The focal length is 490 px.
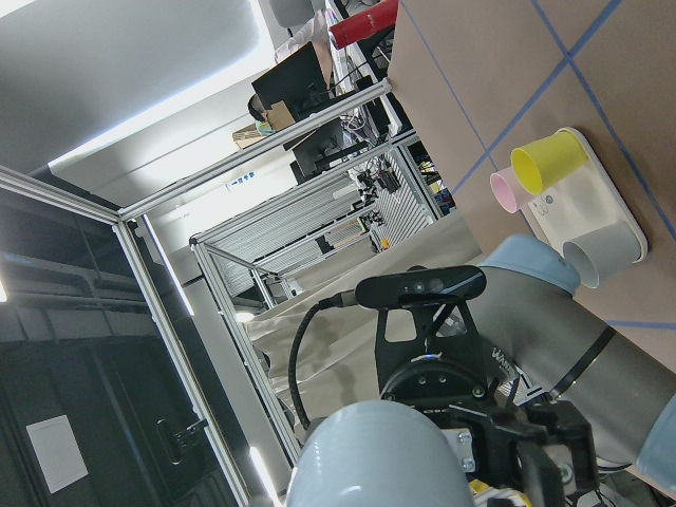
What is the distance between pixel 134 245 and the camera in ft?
4.788

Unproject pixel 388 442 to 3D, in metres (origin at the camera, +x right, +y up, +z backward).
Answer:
(0.017, -0.064, -0.165)

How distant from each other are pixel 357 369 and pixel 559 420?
171.1cm

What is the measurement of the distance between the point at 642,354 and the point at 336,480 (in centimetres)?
39.1

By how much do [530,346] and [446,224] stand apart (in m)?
1.509

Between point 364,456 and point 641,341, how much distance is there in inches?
32.58

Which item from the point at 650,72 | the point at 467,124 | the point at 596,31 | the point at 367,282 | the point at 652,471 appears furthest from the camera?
the point at 467,124

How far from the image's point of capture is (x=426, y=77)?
116.7 centimetres

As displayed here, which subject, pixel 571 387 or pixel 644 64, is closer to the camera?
pixel 571 387

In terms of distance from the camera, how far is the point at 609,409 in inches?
16.26

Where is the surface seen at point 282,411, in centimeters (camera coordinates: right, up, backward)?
(-22.5, -63.4, -194.1)

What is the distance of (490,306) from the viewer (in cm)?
46.3

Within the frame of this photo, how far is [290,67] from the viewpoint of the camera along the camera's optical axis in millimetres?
2168

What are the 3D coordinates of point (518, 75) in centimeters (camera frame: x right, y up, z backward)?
(28.5, 28.2, -77.8)

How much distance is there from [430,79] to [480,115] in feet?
0.722

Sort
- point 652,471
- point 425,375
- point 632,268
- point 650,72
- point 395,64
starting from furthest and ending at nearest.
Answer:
point 395,64 > point 632,268 > point 650,72 > point 652,471 > point 425,375

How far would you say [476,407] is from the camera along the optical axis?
0.303 m

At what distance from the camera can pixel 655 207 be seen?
2.036 feet

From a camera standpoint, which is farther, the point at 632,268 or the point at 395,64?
the point at 395,64

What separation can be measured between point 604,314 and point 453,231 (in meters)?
1.052

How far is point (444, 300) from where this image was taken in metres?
0.359

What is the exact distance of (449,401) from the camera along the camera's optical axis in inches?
12.84

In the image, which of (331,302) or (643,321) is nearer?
(331,302)
